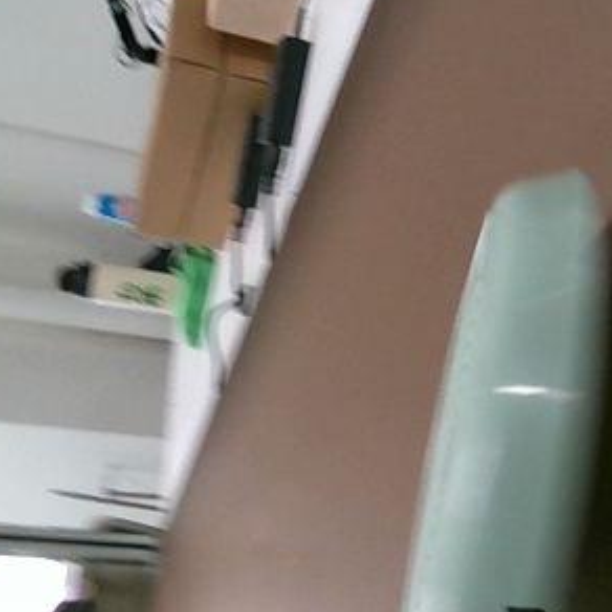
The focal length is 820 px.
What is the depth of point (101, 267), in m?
1.359
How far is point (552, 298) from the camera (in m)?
0.195
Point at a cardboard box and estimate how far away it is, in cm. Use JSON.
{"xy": [214, 74], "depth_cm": 92.8}
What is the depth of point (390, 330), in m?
0.455
